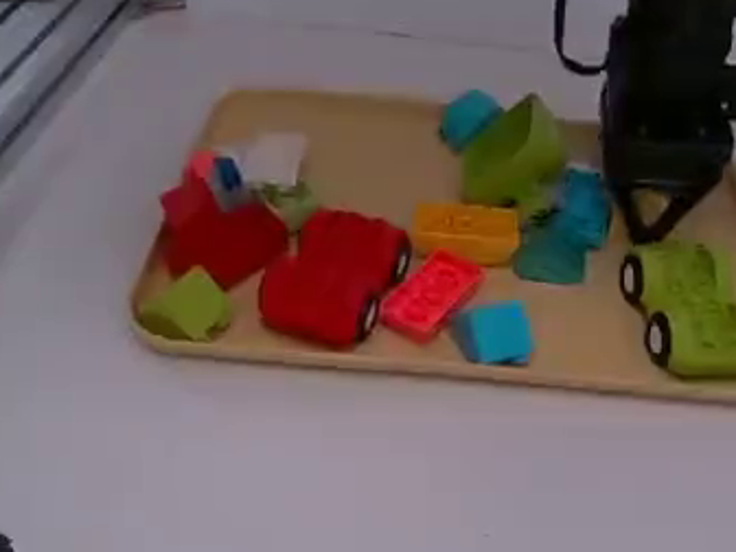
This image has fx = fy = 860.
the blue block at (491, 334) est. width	3.7 cm
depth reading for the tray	48.5 cm
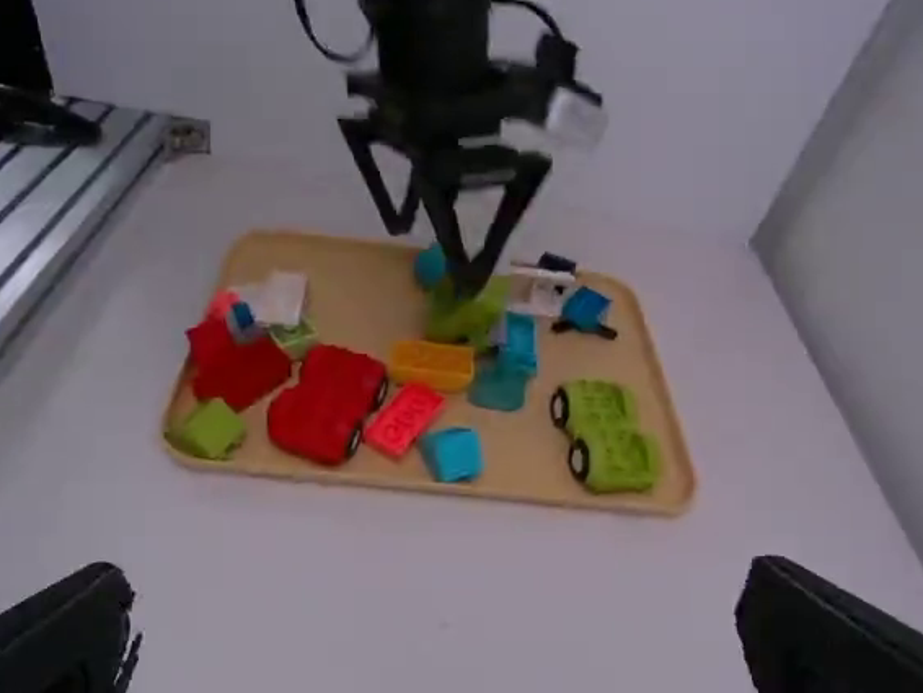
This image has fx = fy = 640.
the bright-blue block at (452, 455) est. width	3.9 cm
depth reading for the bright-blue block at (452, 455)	42.9 cm
